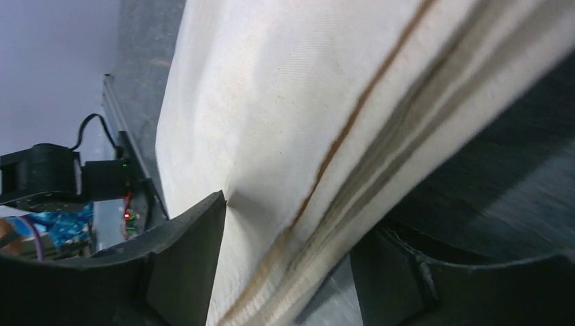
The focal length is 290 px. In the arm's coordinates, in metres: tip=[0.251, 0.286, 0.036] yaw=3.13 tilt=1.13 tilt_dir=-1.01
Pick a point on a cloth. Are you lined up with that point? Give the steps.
Cloth: pixel (330, 93)
Where the gripper would land if it went straight down: (282, 197)
Offset right in the image ~ 0.041 m
Offset up in the image ~ 0.043 m
Image right, in the arm's axes = (cos(yaw), sin(yaw)) = (cos(3.13), sin(3.13)) = (-1.000, 0.012)
Image up, in the arm's axes = (-sin(yaw), cos(yaw)) = (-0.012, -1.000)
Move = offset right * image right + offset up * image up = 0.041 * (-1.000, 0.012) + 0.043 * (-0.012, -1.000) = (-0.042, -0.043) m
Target = tip + move = (0.251, 0.286) + (-0.042, -0.043) = (0.209, 0.243) m
Length of the move = sqrt((-0.042)**2 + (-0.043)**2) = 0.060 m
Lined up (within 0.02 m)? 0.060 >= 0.02, so no
